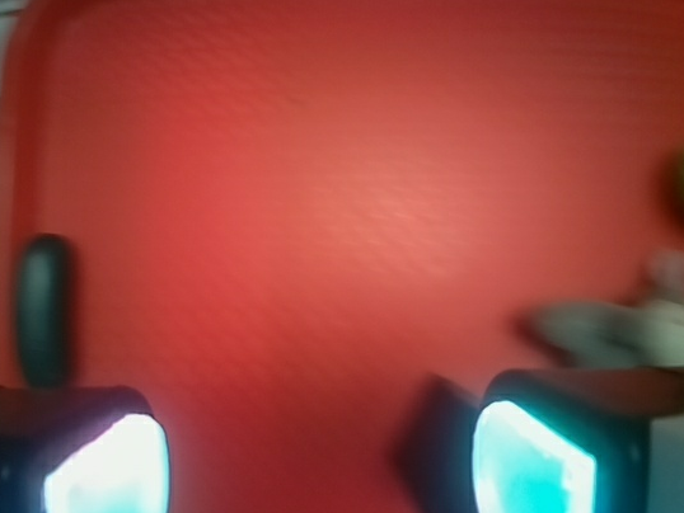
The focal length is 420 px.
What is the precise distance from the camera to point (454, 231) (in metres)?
0.184

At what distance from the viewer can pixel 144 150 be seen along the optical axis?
0.190 m

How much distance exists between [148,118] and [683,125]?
24.5 centimetres

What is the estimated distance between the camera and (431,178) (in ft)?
0.607

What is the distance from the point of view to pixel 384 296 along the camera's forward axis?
18.3cm

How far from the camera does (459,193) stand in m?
0.184

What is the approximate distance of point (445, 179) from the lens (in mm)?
185

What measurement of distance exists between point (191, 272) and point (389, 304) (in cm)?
9.0

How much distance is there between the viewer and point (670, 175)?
0.182m

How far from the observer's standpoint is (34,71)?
188 millimetres

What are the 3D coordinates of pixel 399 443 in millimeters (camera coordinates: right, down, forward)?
(25, 81, 181)

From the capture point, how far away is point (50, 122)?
192 millimetres

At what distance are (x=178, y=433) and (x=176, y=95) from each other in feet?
0.516

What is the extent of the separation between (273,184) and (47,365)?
12.8cm

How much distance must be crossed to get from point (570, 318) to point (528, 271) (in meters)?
0.032

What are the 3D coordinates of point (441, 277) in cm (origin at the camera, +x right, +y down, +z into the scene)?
(4.3, 0.9, 18.3)

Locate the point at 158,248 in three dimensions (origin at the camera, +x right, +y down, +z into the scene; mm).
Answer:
(-85, -4, 188)

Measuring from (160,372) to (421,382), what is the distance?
11.7 centimetres
